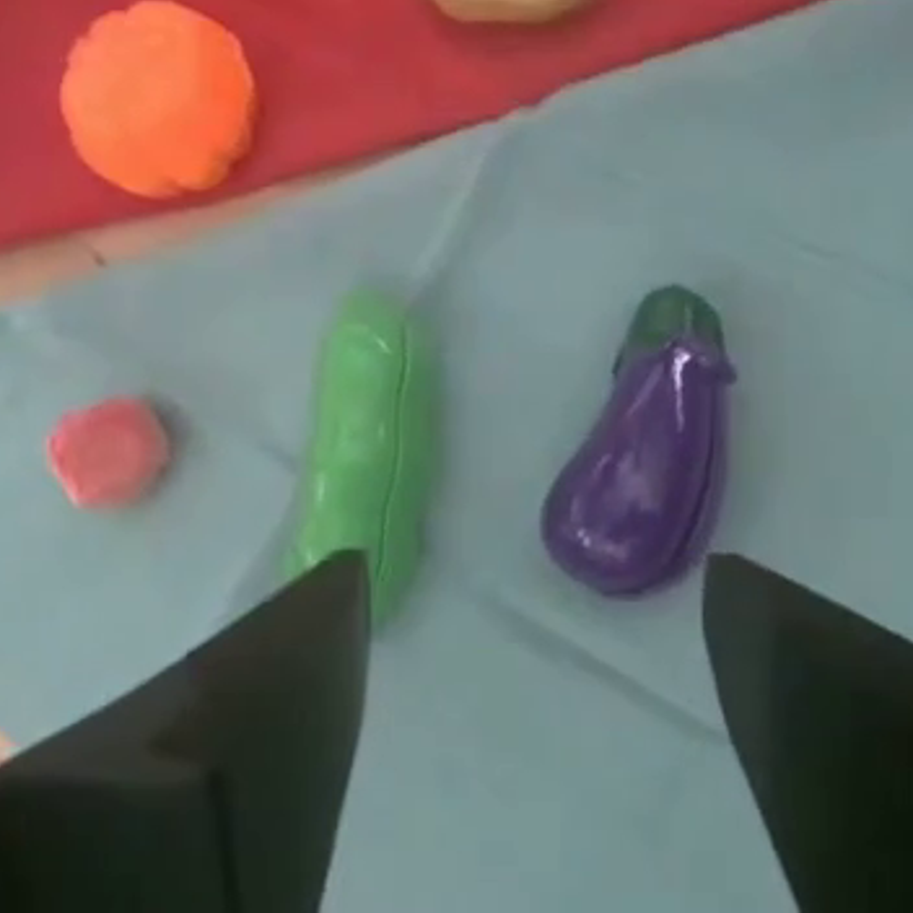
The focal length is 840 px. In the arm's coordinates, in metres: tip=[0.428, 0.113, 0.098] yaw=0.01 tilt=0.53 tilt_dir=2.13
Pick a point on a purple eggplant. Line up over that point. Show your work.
Purple eggplant: at (639, 468)
Where the gripper would land: (628, 558)
Gap right in the picture ≈ 0.002 m
Gap up in the picture ≈ 0.020 m
Picture right, in the arm's axes = (cos(yaw), sin(yaw)) = (cos(0.01), sin(0.01)) = (1.000, 0.010)
Picture up, in the arm's axes = (-sin(yaw), cos(yaw)) = (-0.010, 1.000)
Move = gap right · picture right + gap up · picture up = 0.002 · (1.000, 0.010) + 0.020 · (-0.010, 1.000) = (0.002, 0.020) m
New position = tip + move = (0.428, 0.113) + (0.002, 0.020) = (0.430, 0.133) m
Distance to move = √(0.002² + 0.020²) = 0.02010 m
Lined up before moving (within 0.02 m)? 0.02010 ≥ 0.02, so no
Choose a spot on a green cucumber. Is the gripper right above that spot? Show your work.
Green cucumber: at (364, 486)
Where the gripper would land: (628, 558)
Gap right in the picture ≈ -0.063 m
Gap up in the picture ≈ 0.017 m
Picture right, in the arm's axes = (cos(yaw), sin(yaw)) = (cos(0.01), sin(0.01)) = (1.000, 0.010)
Picture up, in the arm's axes = (-sin(yaw), cos(yaw)) = (-0.010, 1.000)
Move = gap right · picture right + gap up · picture up = -0.063 · (1.000, 0.010) + 0.017 · (-0.010, 1.000) = (-0.063, 0.016) m
New position = tip + move = (0.428, 0.113) + (-0.063, 0.016) = (0.365, 0.129) m
Distance to move = √((-0.063)² + 0.016²) = 0.065 m
Lined up (within 0.02 m)? 0.065 ≥ 0.02, so no
